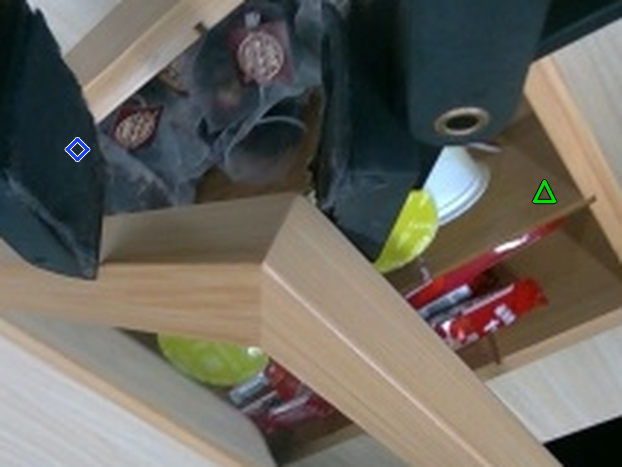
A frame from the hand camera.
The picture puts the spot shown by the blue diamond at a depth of 8.7 centimetres.
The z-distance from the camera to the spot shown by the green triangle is 26.1 centimetres.
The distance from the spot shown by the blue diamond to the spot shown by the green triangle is 21.4 centimetres.
